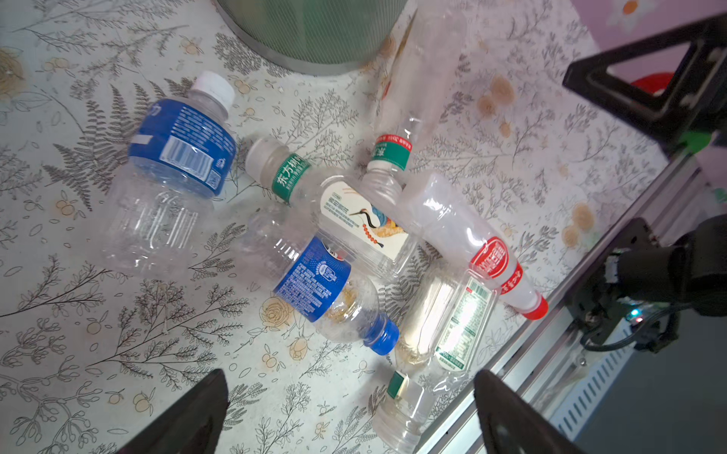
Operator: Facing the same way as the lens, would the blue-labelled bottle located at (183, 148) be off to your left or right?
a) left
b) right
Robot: a
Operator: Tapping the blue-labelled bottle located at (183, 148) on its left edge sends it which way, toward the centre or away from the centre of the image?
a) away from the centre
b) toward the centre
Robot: b
